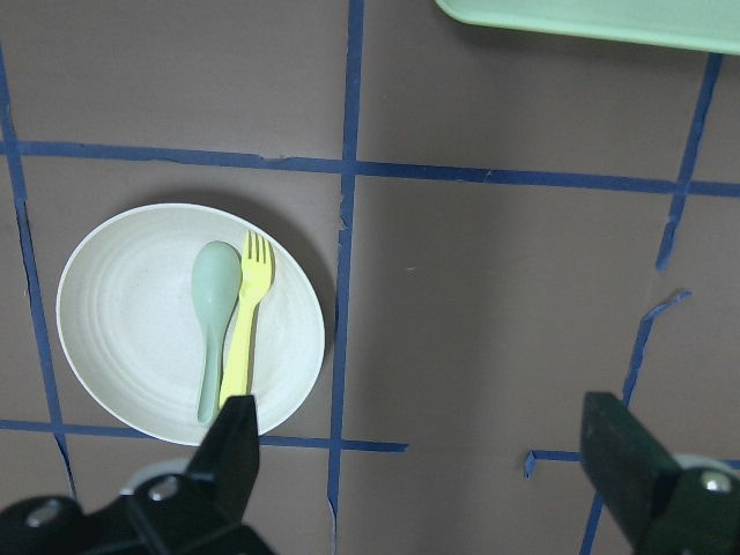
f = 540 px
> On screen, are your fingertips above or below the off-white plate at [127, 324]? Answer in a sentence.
The fingertips appear below the off-white plate at [127, 324] in the image.
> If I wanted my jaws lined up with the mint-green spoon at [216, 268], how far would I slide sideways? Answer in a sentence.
The side-to-side move that centers the gripper on the mint-green spoon at [216, 268] is 5.3 inches left.
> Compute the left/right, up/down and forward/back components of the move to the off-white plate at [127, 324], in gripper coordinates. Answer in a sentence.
Move the gripper 8.4 inches left, 2.1 inches down and 9.9 inches forward.
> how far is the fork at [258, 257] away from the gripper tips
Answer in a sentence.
From the fingertips, the distance to the fork at [258, 257] comes to 10.3 inches.
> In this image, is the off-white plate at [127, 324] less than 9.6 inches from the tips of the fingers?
No.
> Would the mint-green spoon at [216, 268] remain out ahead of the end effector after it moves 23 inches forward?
No.
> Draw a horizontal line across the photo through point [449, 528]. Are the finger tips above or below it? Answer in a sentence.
The finger tips appear above point [449, 528] in the photo.
